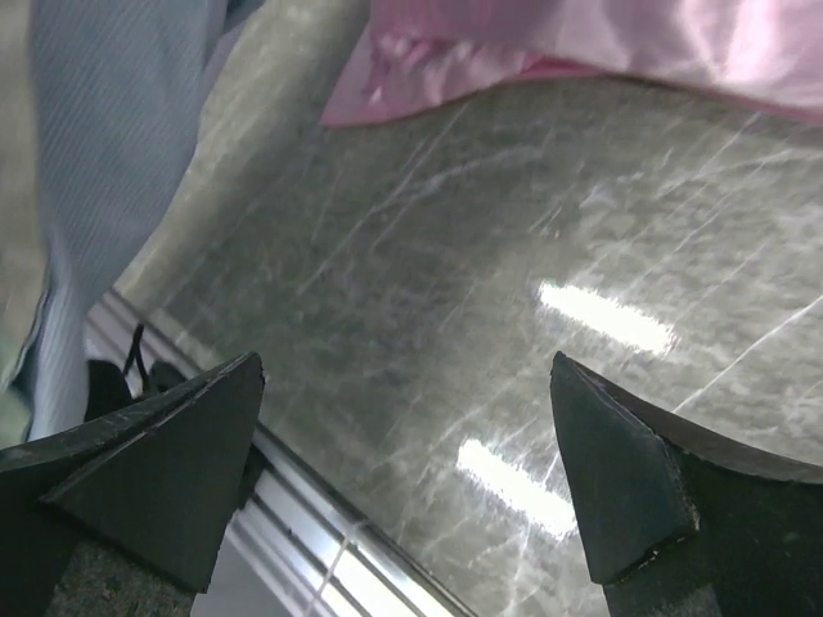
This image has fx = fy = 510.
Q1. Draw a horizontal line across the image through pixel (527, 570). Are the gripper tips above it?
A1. yes

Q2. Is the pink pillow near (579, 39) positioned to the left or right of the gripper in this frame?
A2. right

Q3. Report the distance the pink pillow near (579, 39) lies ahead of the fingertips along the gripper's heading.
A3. about 26.8 centimetres

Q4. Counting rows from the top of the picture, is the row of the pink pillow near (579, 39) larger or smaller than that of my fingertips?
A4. smaller

